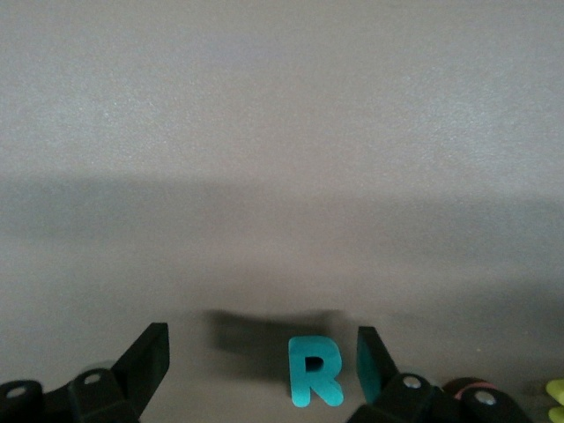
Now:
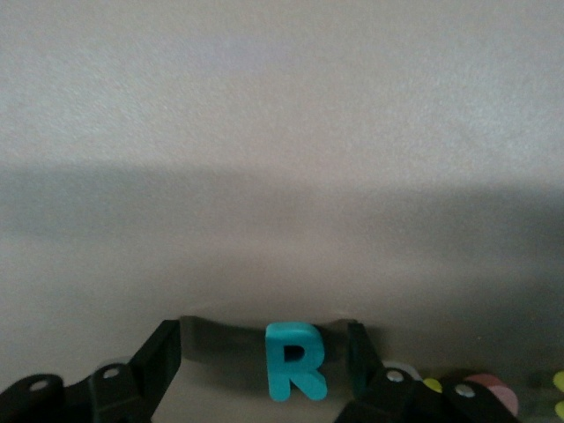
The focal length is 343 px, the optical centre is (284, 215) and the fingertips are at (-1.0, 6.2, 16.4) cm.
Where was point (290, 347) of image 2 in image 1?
[311, 358]
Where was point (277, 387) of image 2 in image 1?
[298, 394]
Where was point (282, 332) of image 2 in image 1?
[303, 345]
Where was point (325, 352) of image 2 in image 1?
[342, 363]
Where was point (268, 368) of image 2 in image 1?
[291, 376]
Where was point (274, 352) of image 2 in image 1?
[296, 363]
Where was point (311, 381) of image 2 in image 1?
[329, 389]
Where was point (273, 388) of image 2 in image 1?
[295, 394]
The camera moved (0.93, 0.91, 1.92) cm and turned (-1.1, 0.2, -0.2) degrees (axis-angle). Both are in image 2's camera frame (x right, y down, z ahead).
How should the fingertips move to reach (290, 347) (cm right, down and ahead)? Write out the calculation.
Same point in image 1: (311, 358)
Lens distortion: small
With the camera's turn undone = (311, 358) rotated by (1.1, -0.2, 0.2) degrees = (309, 350)
Disparity in x = 309 − 290 = 19 px
Pixels from centre = 309 − 284 = 25 px
Depth = (focal length × move right − pixels from centre × move ahead) / disparity = (343 × 0.93 − 25 × 1.92) / 19 = (318.99 − 48) / 19 = 270.99 / 19 = 14.3 cm
Right of the camera = (x − centre x) × depth / focal length = (290 − 284) × 14.3 / 343 = 0.3 cm
Down from the camera = (y − centre y) × depth / focal length = (347 − 215) × 14.3 / 343 = 5.5 cm
From the fingertips = (right, down, depth) − fingertips = (0.3, 5.5, 14.3) − (-1.0, 6.2, 16.4) = (1.3, -0.7, -2.1) cm
Is that point where the fingertips would close? yes
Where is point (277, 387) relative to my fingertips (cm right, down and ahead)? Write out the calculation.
Same point in image 1: (298, 394)
Lens distortion: small
With the camera's turn undone = (298, 394) rotated by (1.1, -0.2, 0.2) degrees = (296, 386)
Disparity in x = 296 − 277 = 19 px
Pixels from centre = 296 − 284 = 12 px
Depth = (focal length × move right − pixels from centre × move ahead) / disparity = (343 × 0.93 − 12 × 1.92) / 19 = (318.99 − 23.04) / 19 = 295.95 / 19 = 15.6 cm
Right of the camera = (x − centre x) × depth / focal length = (277 − 284) × 15.6 / 343 = -0.3 cm
Down from the camera = (y − centre y) × depth / focal length = (387 − 215) × 15.6 / 343 = 7.8 cm
From the fingertips = (right, down, depth) − fingertips = (-0.3, 7.8, 15.6) − (-1.0, 6.2, 16.4) = (0.7, 1.6, -0.8) cm
Is that point where the fingertips would close? maybe
